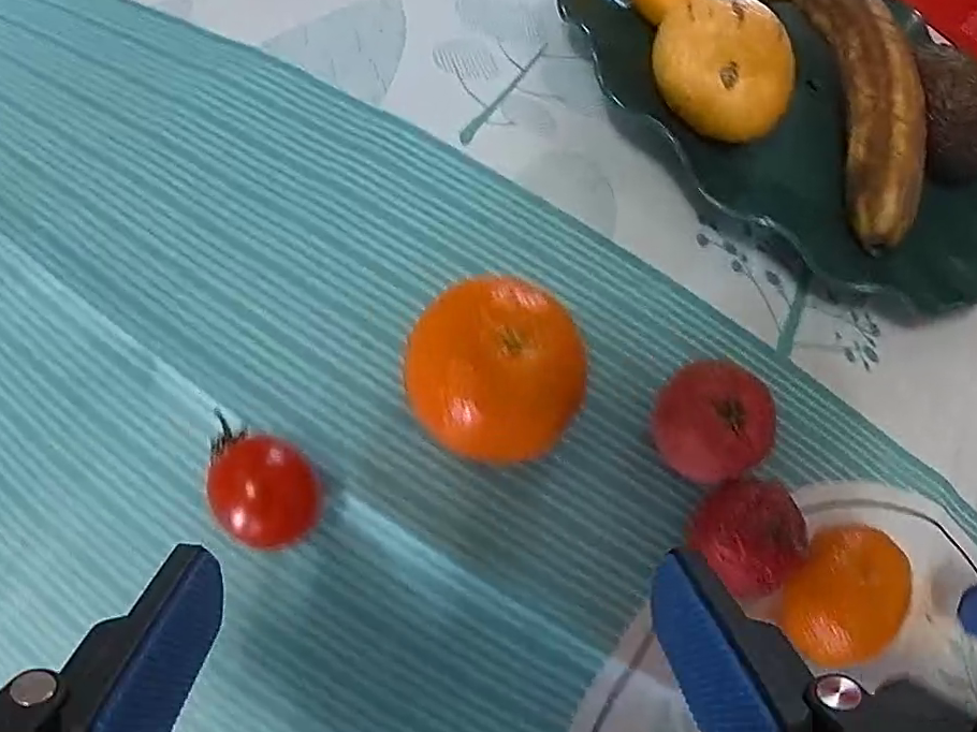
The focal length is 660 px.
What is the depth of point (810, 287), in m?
0.21
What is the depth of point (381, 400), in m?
0.18
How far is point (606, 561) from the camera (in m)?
0.17
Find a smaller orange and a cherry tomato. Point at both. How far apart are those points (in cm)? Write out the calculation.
Smaller orange: at (848, 593), depth ≈ 14.0 cm
Cherry tomato: at (261, 491), depth ≈ 14.7 cm
Gap across the image ≈ 15.0 cm
Depth gap = 14.7 - 14.0 = 0.7 cm
Total distance = sqrt(gap across the image^2 + depth gap^2) = sqrt(15.0^2 + 0.7^2) = 15.0 cm
